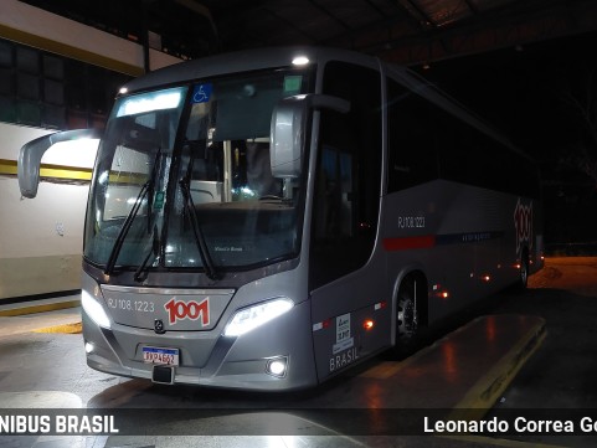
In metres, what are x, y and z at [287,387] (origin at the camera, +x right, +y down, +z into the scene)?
(-0.09, 1.41, 4.92)

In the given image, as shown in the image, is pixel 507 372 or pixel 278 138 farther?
pixel 507 372

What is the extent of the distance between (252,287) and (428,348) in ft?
11.7

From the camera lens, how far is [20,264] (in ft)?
44.0

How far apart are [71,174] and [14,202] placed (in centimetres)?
157

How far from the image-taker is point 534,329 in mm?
7978

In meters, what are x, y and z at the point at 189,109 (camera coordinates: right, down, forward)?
(-1.04, -1.09, 5.50)

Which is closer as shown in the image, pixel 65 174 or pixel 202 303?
pixel 202 303

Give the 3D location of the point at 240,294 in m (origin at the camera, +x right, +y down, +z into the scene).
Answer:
(-0.50, 0.60, 4.90)

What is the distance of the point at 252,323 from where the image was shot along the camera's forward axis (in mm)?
4906

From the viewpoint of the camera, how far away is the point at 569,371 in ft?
21.0

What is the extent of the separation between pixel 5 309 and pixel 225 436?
9.45m

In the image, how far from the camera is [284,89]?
526 centimetres

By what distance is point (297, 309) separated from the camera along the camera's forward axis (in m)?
4.92

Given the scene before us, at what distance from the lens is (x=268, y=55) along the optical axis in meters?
5.46

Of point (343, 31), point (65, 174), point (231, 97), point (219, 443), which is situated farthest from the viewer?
point (343, 31)

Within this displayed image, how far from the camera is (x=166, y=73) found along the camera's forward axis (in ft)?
19.5

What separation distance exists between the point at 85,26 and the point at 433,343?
39.5 feet

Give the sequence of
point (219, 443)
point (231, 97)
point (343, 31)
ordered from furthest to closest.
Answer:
point (343, 31), point (231, 97), point (219, 443)

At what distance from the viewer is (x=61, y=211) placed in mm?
14254

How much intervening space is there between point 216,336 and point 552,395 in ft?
11.2

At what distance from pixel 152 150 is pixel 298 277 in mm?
1946
